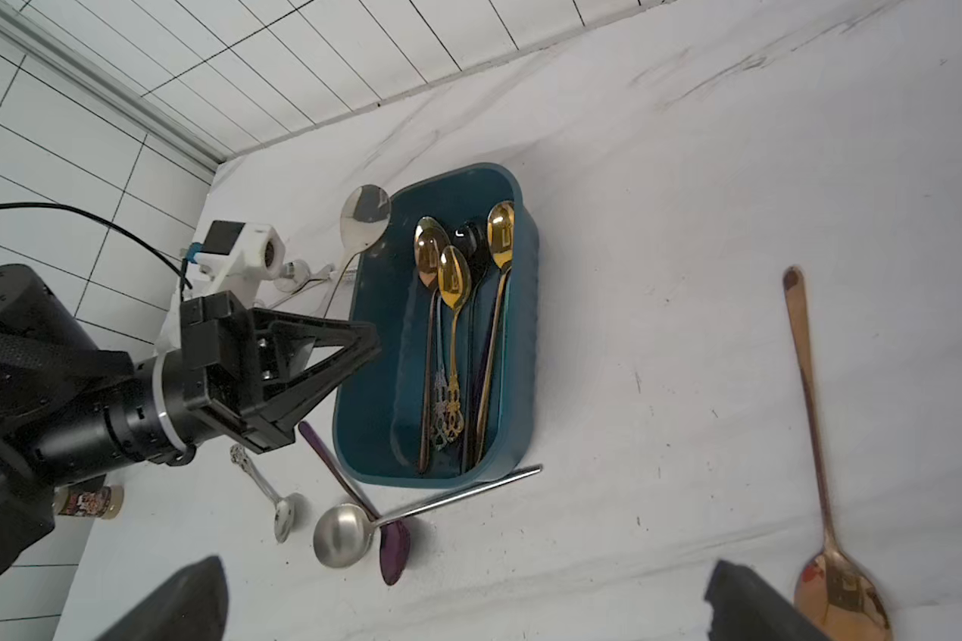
### Suppose the silver spoon seen at (363, 216) and the rose-gold spoon seen at (815, 447) switched positions. On which side of the rose-gold spoon seen at (815, 447) would the silver spoon seen at (363, 216) then be, right or left?
1: left
2: right
2

### In a Cartesian frame with y pointing up over the image, would subtracting the y of the silver spoon seen at (363, 216) from the y of the rose-gold spoon seen at (815, 447) give a positive or negative number?
1: negative
2: positive
1

### Tap the rose-gold spoon seen at (815, 447) on its left side, camera view. Does the rose-gold spoon seen at (815, 447) end up farther or closer, relative to the silver spoon seen at (363, 216)?
1: farther
2: closer
1

